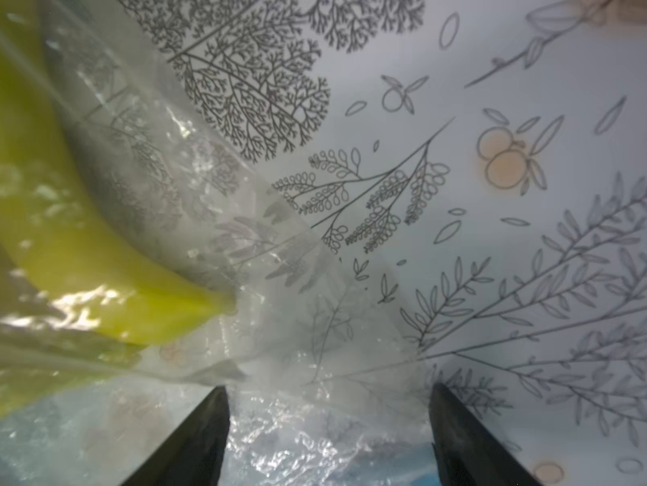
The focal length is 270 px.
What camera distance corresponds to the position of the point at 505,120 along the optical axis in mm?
73

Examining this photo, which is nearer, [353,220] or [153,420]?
[353,220]

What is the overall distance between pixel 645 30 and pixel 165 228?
15.0 cm

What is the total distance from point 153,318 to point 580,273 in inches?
5.16

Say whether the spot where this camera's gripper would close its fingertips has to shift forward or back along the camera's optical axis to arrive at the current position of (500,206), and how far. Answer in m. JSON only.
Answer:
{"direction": "back", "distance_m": 0.017}

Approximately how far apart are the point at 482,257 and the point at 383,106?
0.051m

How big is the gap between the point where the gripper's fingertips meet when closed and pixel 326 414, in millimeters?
19

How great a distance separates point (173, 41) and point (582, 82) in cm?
11.9

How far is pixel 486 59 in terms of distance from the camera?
2.80 inches

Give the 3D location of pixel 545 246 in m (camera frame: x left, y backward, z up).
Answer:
(-0.063, -0.077, -0.001)

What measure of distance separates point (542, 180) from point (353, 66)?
6.0 cm

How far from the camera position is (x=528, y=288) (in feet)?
0.264

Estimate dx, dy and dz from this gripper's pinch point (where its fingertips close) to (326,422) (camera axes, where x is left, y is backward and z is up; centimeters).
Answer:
(0.0, -1.5, -1.7)

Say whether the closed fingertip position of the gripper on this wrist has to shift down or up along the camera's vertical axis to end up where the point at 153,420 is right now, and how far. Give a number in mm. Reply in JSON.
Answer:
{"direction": "down", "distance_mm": 32}

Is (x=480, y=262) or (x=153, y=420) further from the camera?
(x=153, y=420)

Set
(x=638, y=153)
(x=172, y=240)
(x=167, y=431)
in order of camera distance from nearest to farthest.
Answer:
1. (x=638, y=153)
2. (x=172, y=240)
3. (x=167, y=431)

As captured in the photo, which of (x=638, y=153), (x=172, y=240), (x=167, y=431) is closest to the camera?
(x=638, y=153)

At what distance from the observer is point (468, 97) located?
7.4 centimetres

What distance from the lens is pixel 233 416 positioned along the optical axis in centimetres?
12.3

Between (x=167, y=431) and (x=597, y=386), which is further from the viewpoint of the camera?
(x=167, y=431)

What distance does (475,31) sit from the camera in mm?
70

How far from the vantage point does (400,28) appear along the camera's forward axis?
0.074m

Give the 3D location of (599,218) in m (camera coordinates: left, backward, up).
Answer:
(-0.074, -0.072, 0.006)

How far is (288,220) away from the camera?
0.311 feet

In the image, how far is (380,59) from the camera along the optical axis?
7.7 centimetres

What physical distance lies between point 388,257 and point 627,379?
2.99 inches

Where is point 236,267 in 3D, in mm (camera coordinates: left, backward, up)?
(33, -105, -9)
